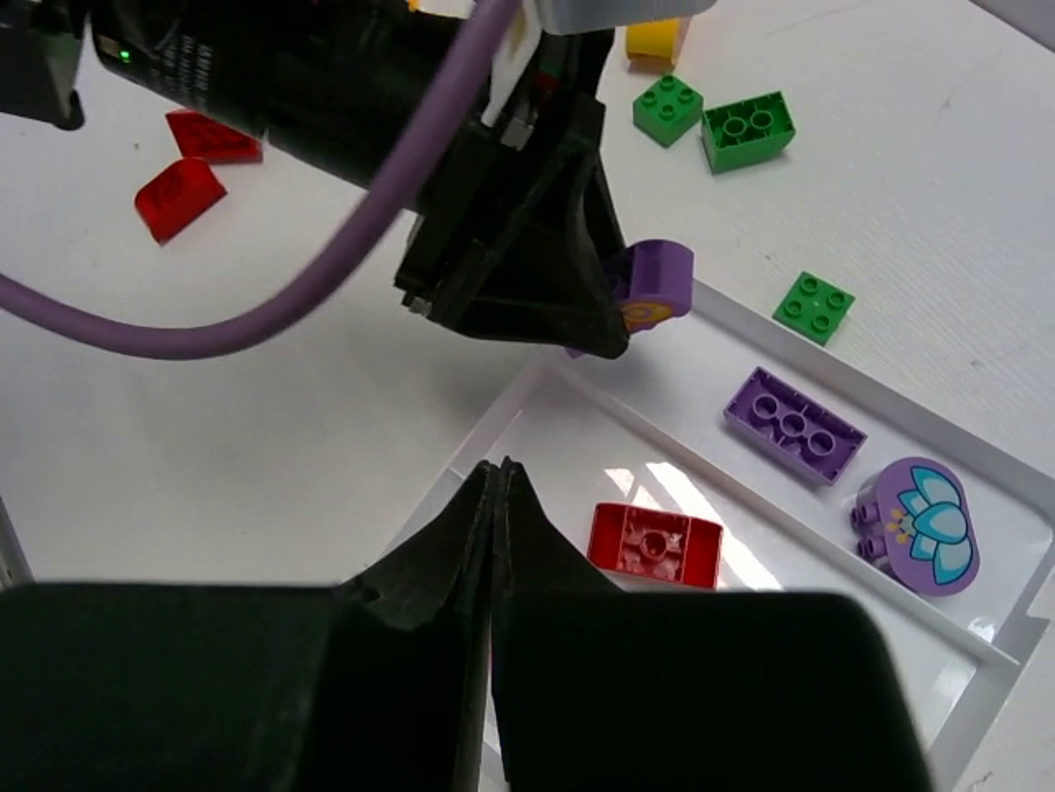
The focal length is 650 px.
I'm trying to figure out if the small red lego at column 676, row 548 or the green lego at column 745, row 132 is closer to the camera. Which?
Answer: the small red lego
Longest side of the small red lego at column 676, row 548 — how long? (Unit: millimeters)
Answer: approximately 61 mm
length the green lego at column 745, row 132 please
(Unit: millimeters)
Answer: approximately 53 mm
how wide would u say the small red lego at column 676, row 548 is
(Unit: millimeters)
Answer: approximately 31 mm
Does the green lego at column 745, row 132 fit in 50 mm of space side to side?
Answer: yep
